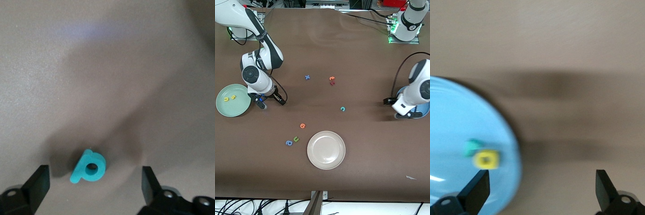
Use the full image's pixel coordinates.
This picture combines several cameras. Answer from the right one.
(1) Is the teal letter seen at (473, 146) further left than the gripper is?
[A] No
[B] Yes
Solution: [B] Yes
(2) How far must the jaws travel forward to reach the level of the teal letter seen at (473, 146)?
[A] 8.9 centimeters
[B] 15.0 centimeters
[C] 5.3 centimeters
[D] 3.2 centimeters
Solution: [C] 5.3 centimeters
